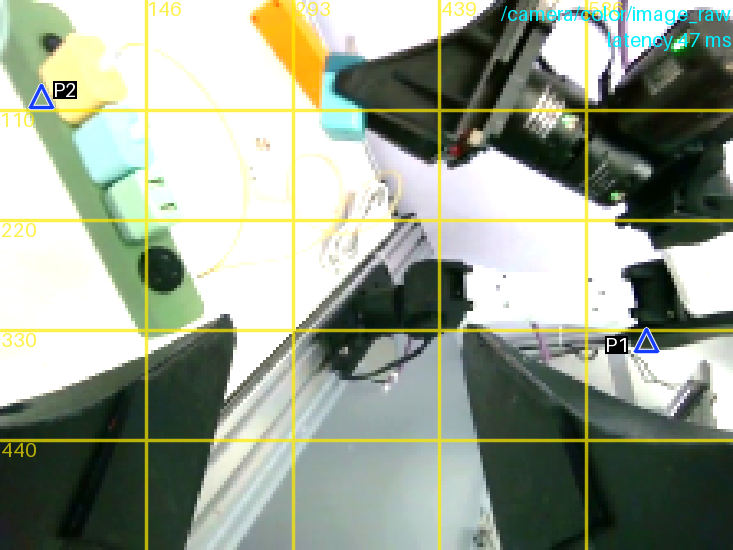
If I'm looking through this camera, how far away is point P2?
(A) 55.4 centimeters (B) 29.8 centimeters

B

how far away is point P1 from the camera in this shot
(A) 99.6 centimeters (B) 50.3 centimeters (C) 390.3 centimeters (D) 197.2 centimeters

B

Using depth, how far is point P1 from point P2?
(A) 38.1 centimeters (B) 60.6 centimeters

B

